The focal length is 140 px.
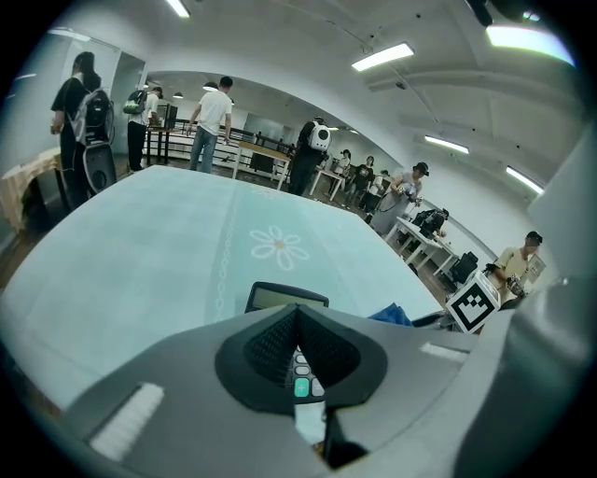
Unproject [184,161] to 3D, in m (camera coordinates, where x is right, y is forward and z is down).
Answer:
(-2.668, 2.541, -1.771)

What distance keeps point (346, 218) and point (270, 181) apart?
9.754ft

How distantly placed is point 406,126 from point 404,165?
139.4 centimetres

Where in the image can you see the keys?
(300, 374)

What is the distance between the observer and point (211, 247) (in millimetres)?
259

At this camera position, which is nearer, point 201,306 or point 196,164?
point 201,306

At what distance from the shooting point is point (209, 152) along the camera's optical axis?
5.652 feet

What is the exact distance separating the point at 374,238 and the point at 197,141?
2504 millimetres

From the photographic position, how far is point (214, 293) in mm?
191

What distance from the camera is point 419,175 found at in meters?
1.642

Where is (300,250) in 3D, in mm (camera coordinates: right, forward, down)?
(8, 366, 38)

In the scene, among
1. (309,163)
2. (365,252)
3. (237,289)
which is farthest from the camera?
(309,163)

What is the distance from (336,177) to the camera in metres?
3.568

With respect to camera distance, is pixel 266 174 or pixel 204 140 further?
pixel 266 174

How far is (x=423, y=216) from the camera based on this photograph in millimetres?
3571

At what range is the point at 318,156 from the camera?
7.336 ft

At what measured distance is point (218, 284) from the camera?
20.7 cm

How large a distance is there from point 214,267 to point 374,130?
494.0 centimetres
